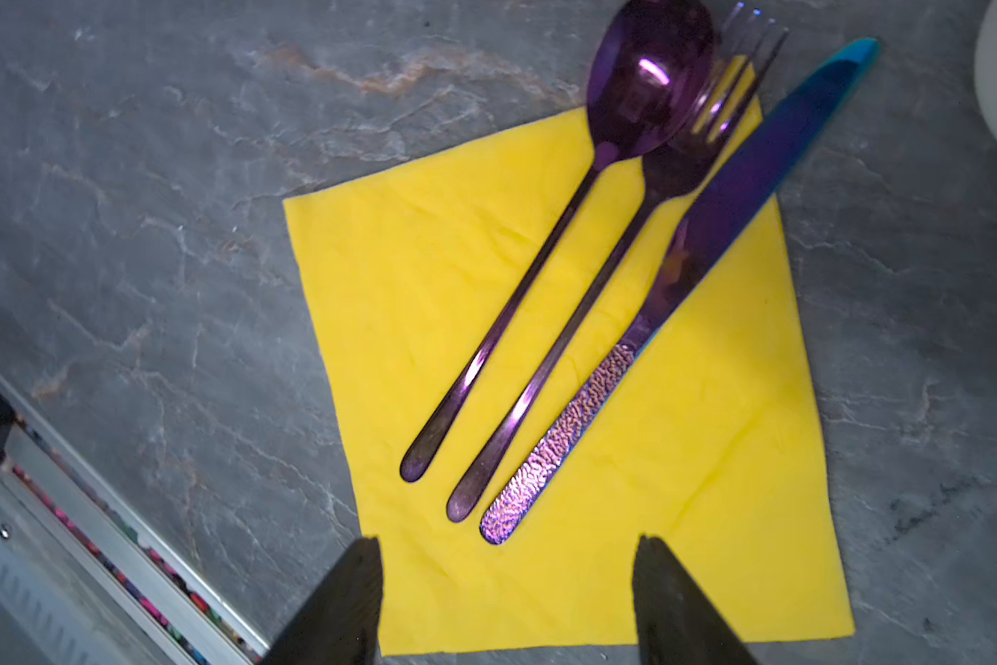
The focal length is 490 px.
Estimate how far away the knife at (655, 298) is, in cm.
17.6
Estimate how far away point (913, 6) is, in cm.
15.8
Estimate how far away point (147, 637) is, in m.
0.287
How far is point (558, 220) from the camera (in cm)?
19.3
